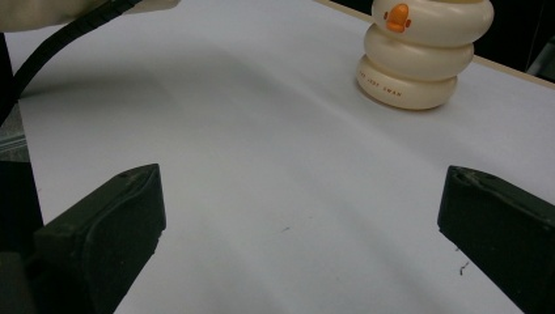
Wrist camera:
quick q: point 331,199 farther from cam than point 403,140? No.
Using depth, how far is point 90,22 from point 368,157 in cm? Roughly 24.9 centimetres in a straight line.
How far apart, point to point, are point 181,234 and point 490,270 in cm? Approximately 15.2 centimetres.
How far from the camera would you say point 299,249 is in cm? Close to 16.9 centimetres.
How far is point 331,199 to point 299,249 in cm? Around 4.6 centimetres.
